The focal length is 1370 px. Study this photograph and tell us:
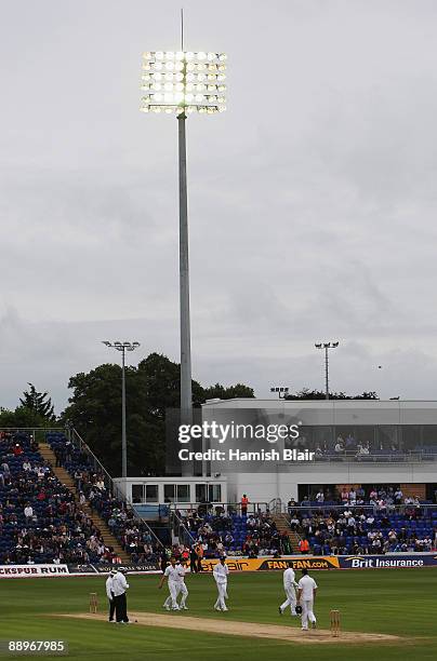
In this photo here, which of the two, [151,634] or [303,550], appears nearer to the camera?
[151,634]

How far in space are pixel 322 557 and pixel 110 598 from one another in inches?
1537

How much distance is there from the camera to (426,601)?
5356 centimetres

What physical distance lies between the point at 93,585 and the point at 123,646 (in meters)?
31.6

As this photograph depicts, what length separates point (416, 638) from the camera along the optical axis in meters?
37.5

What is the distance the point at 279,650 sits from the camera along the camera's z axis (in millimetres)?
34188

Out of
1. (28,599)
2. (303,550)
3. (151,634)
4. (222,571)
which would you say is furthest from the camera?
(303,550)

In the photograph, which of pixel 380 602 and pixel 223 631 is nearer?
pixel 223 631

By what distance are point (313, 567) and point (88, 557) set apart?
12945mm

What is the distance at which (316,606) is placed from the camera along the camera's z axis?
165ft

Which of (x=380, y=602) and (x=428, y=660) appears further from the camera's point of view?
(x=380, y=602)

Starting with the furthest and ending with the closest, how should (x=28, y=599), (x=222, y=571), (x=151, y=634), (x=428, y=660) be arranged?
(x=28, y=599) → (x=222, y=571) → (x=151, y=634) → (x=428, y=660)

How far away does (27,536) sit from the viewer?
79.4 metres

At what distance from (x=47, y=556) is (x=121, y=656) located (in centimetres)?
4719

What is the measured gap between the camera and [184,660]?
32.1m

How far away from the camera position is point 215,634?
127 feet

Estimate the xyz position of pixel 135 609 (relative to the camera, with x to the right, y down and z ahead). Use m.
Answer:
(-2.96, 10.01, 49.00)

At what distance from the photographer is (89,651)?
33.7m

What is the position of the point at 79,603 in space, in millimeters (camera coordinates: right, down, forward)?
(-5476, 10761, 53938)

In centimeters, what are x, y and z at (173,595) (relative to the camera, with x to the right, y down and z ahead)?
(-157, 930, 4794)

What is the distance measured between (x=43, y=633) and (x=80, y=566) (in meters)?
38.3

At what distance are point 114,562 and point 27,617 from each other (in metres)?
31.9

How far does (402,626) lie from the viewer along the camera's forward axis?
41469mm
